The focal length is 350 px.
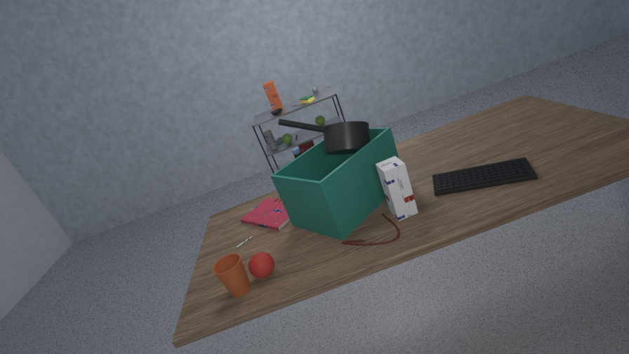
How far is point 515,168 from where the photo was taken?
113.1cm

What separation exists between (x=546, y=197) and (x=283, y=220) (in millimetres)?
865

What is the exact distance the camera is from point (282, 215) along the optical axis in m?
1.396

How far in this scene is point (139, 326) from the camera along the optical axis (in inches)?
90.39

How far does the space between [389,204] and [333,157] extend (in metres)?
0.359

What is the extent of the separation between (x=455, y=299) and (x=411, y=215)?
766mm

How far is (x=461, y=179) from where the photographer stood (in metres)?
1.181

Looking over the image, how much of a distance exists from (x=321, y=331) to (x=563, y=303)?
1.063 meters

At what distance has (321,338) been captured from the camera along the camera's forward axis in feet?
5.609

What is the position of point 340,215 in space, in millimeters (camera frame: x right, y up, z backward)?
(81, -122, -1121)

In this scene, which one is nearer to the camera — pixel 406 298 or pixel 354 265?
pixel 354 265

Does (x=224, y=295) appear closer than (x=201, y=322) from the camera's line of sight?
No

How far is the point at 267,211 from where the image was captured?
1.474 metres

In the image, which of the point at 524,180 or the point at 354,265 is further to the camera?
the point at 524,180

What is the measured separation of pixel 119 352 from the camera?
2.143m

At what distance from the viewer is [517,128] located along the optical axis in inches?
54.68

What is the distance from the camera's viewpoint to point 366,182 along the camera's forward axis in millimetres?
1192

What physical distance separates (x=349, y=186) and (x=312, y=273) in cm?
29.7

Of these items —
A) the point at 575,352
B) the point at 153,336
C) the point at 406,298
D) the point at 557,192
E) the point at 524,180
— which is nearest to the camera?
the point at 557,192

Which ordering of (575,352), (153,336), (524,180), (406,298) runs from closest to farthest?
1. (524,180)
2. (575,352)
3. (406,298)
4. (153,336)

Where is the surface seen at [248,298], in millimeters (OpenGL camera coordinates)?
(-197, -362, -1048)

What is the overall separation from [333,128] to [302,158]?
0.577 feet

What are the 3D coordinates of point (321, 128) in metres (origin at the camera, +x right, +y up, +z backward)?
(0.024, 0.172, -1.259)
